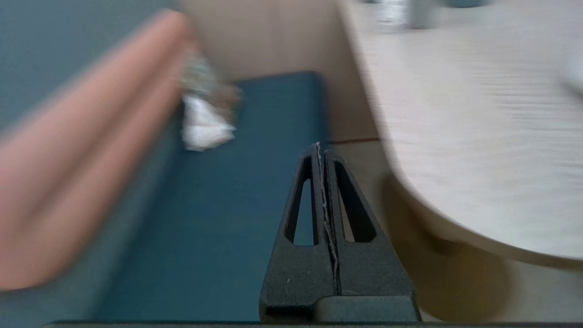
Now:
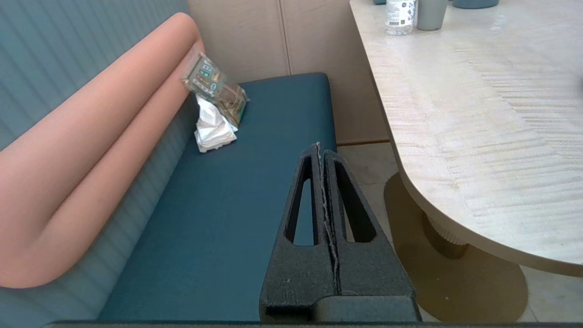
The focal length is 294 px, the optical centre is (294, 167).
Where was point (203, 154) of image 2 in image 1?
[199, 153]
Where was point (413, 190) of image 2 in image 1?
[405, 187]
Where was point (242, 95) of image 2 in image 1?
[239, 94]
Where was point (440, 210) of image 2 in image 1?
[431, 206]
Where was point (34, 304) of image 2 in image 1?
[29, 305]
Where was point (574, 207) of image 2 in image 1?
[559, 202]
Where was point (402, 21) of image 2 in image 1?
[396, 19]
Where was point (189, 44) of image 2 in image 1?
[180, 43]
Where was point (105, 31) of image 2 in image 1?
[97, 31]
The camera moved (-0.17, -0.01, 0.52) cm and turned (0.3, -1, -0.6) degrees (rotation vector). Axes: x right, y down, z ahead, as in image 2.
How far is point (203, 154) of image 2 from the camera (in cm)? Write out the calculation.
In image 1: (199, 153)
Lens distortion: small
With the camera's turn undone = (199, 153) rotated by (-0.3, 1, 0.6) degrees = (205, 154)
Disparity in x = 205 - 203 = 2 px, too small to triangulate
Depth: about 101.7 cm
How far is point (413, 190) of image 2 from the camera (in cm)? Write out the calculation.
In image 1: (405, 187)
Lens distortion: small
With the camera's turn undone = (405, 187) rotated by (-0.3, 1, 0.6) degrees = (411, 190)
Disparity in x = 411 - 413 = -2 px, too small to triangulate
Depth: about 35.5 cm
